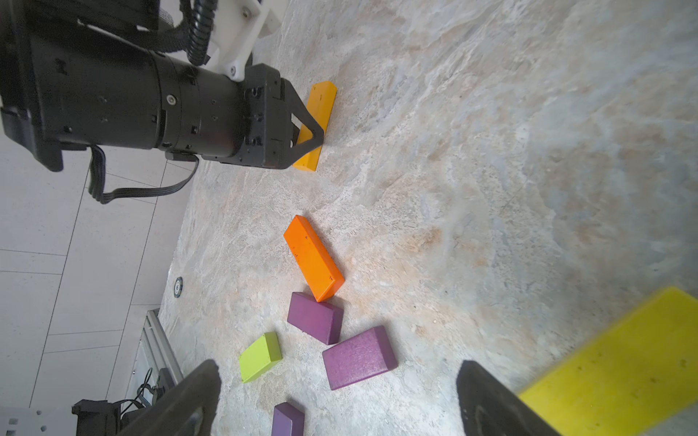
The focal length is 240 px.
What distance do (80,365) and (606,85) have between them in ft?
3.098

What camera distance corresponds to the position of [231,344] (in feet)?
1.136

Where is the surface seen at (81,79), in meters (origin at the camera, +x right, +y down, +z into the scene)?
(-0.142, -0.079, 0.135)

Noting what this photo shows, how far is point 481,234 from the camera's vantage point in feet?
0.528

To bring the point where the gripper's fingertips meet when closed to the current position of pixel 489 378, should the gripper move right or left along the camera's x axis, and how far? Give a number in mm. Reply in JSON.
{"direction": "right", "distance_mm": 48}

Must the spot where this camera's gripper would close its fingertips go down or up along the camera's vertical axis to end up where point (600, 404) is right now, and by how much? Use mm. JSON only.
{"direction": "down", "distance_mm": 20}

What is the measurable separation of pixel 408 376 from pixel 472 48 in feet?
0.769

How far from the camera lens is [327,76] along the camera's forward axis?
303 millimetres

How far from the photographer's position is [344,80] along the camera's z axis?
27.9 cm

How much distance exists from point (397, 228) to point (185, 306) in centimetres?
46.4

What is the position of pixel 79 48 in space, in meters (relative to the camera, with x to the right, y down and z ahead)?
(-0.140, -0.093, 0.133)

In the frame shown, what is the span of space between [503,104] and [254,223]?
0.314 m

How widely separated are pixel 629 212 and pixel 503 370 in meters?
0.098

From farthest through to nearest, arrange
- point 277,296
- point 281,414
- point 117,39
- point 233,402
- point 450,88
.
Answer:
point 233,402, point 277,296, point 281,414, point 450,88, point 117,39

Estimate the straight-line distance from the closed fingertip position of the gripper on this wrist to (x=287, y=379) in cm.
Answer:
19.9

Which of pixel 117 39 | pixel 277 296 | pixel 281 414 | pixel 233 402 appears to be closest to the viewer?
pixel 117 39

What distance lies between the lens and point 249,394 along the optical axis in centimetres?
29.9

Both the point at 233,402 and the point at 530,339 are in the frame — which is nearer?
the point at 530,339

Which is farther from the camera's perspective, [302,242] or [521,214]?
[302,242]

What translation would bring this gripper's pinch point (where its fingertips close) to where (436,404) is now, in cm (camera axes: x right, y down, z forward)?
(6.4, 5.7, 6.7)

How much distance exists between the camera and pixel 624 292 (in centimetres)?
11.6

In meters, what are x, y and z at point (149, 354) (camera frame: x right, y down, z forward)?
(-0.432, 0.263, 0.559)

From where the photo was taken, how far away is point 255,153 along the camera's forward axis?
0.697ft

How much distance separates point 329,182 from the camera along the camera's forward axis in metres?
0.267

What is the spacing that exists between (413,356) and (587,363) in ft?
0.305

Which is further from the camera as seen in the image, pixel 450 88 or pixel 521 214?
pixel 450 88

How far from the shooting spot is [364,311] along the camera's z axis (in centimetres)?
21.1
